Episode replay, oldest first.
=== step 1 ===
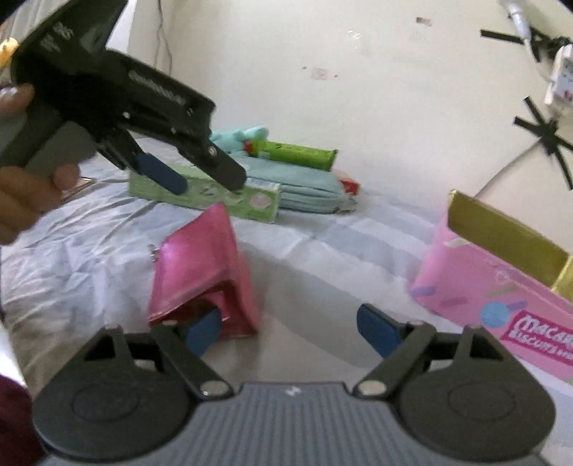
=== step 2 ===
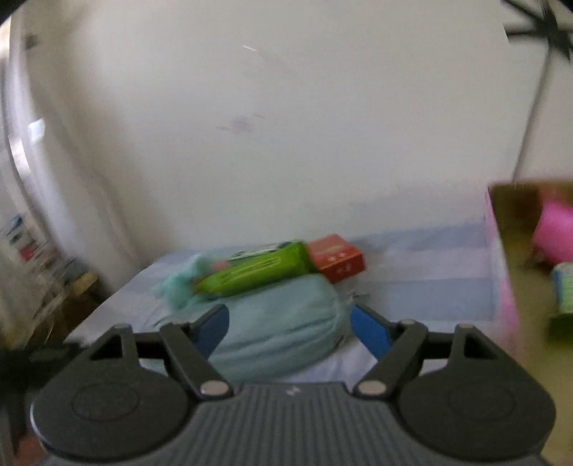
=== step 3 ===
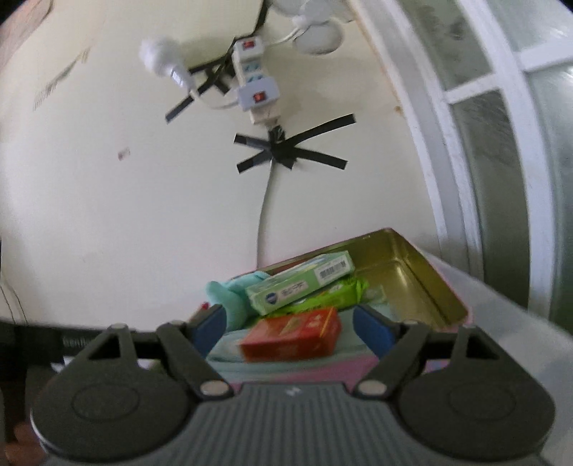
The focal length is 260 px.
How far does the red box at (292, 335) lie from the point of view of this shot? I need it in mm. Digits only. 218
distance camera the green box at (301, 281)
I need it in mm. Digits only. 292
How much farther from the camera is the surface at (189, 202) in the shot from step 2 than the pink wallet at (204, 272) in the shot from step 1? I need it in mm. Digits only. 370
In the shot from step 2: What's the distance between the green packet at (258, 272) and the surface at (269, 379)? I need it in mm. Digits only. 98
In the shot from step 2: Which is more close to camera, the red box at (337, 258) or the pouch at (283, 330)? pouch
